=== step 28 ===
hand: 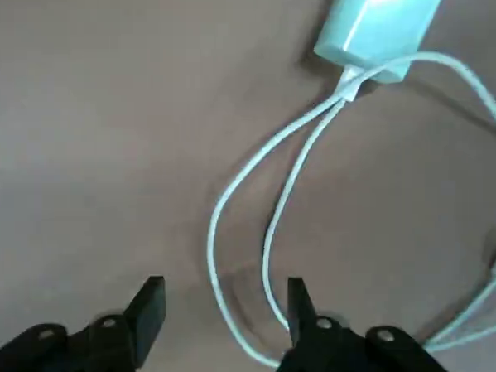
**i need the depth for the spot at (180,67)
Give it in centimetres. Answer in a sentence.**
It's roughly 16.0 centimetres from the lens.

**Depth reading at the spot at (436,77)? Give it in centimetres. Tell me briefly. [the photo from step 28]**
17.0 centimetres.

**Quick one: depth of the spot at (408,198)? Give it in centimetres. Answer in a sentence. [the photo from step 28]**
It's 18.6 centimetres away.

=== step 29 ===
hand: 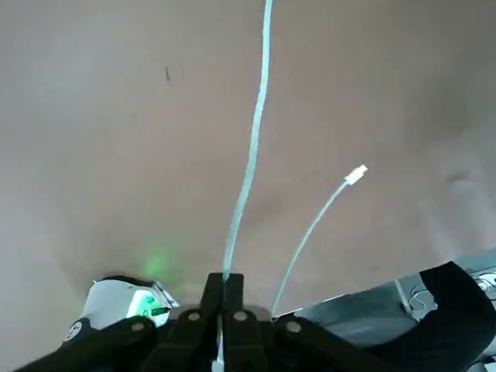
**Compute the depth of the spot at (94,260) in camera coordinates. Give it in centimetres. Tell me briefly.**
Around 64.4 centimetres.

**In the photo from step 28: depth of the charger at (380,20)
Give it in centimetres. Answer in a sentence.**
That's 14.0 centimetres.

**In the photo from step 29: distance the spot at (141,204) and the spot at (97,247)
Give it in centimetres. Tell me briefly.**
Straight line: 15.3 centimetres.

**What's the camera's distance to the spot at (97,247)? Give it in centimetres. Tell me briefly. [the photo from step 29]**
Depth: 62.5 centimetres.

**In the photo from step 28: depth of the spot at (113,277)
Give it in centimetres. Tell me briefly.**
18.6 centimetres from the camera.

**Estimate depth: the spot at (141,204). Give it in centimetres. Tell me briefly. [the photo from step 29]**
Depth: 56.4 centimetres.

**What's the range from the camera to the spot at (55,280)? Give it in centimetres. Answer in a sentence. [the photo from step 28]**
It's about 18.4 centimetres away.

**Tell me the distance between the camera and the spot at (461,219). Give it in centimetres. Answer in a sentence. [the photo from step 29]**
Its depth is about 52.2 centimetres.

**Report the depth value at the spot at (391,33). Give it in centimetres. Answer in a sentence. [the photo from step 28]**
The depth is 14.2 centimetres.

